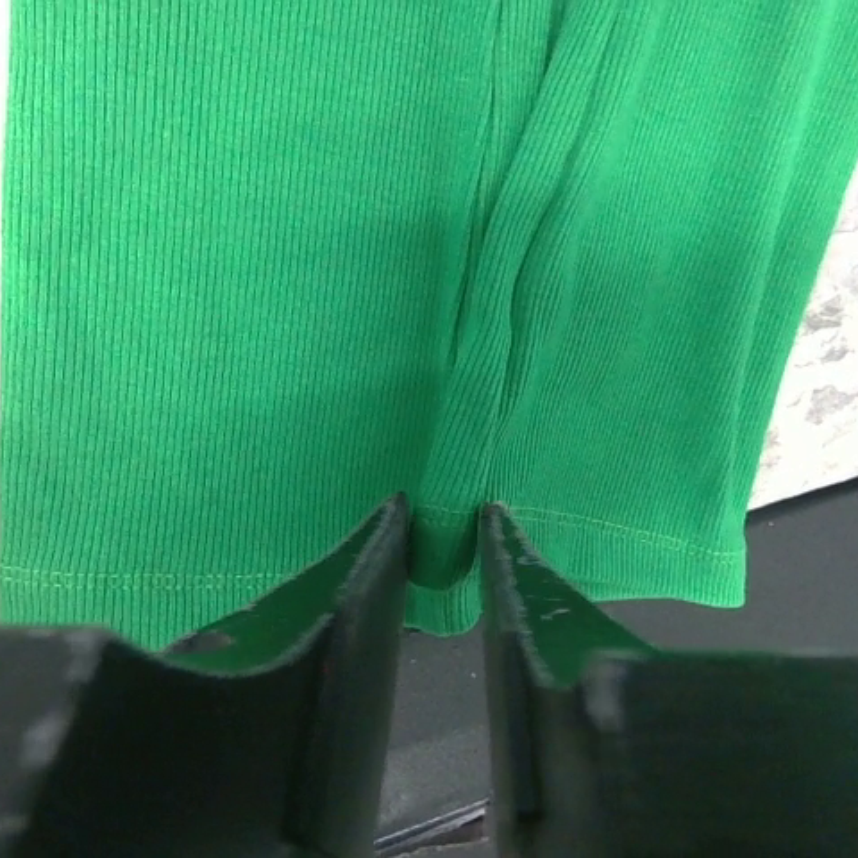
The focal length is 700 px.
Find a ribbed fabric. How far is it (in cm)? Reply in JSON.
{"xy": [463, 254], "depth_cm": 15.1}
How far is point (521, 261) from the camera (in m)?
0.153
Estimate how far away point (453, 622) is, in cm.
16.7
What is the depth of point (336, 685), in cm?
6.7
